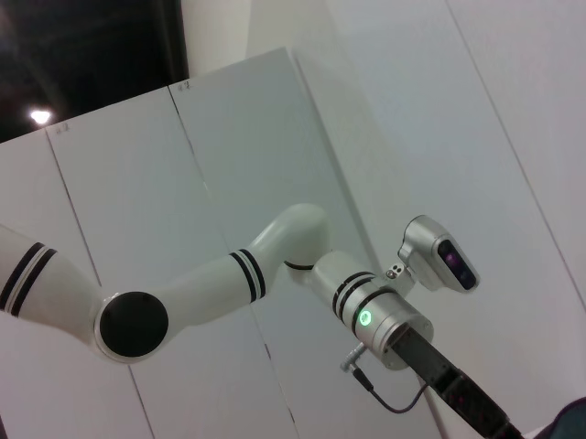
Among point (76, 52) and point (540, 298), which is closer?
point (540, 298)

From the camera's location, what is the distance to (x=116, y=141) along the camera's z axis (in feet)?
5.006

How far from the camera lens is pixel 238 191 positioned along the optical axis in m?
1.530

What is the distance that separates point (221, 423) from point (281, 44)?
3.545 feet

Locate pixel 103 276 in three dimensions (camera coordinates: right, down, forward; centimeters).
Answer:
(-52.5, 14.9, 149.9)

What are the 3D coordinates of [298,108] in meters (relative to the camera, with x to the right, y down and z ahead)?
(-0.001, -0.317, 1.553)

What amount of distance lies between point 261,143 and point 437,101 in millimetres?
731

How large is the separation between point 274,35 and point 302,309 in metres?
0.798

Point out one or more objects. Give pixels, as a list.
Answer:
- bag (572, 422)

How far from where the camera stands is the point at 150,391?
4.984ft

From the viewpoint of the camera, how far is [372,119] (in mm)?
1169

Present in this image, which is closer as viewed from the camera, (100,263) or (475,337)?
(475,337)

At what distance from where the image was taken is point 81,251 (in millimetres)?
1503

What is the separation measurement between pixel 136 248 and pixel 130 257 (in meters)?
0.030

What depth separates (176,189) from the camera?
1523mm

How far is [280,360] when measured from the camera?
152.3 centimetres

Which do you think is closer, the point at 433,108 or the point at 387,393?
the point at 433,108

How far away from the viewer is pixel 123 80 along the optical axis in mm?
4187
